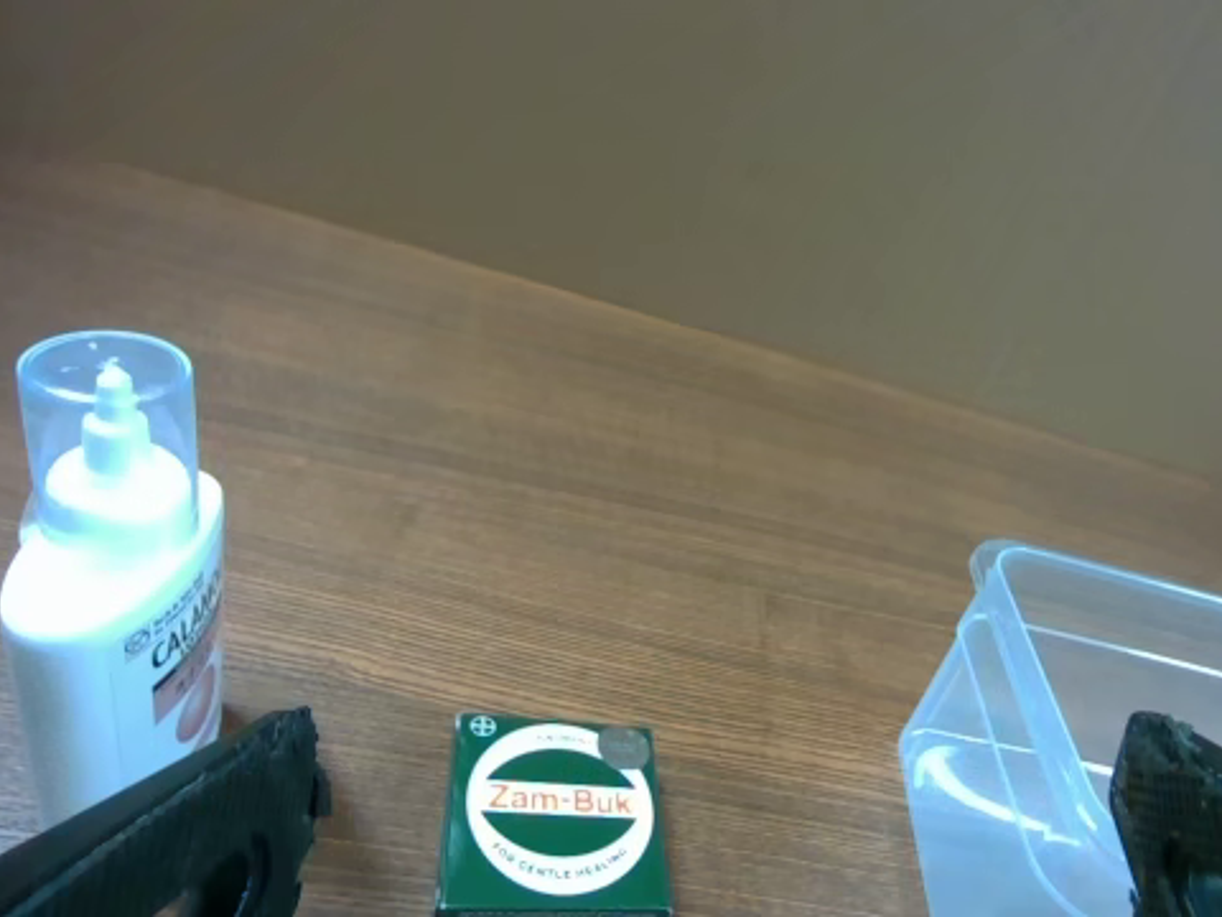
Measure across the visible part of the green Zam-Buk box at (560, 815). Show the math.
Actual size ≈ 6.1 cm
Edge pixels: (446, 815), (658, 815)
Size in pixels = 658 - 446 = 212 px
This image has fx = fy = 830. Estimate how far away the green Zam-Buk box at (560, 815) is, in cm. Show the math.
Depth = focal length · actual size / size in pixels = 830 · 6.1 / 212 = 23.9 cm
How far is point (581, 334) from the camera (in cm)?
55.5
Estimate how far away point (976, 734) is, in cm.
28.7
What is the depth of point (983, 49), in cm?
51.1
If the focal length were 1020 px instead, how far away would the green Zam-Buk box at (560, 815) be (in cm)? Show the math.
Depth = focal length · actual size / size in pixels = 1020 · 6.1 / 212 = 29.3 cm
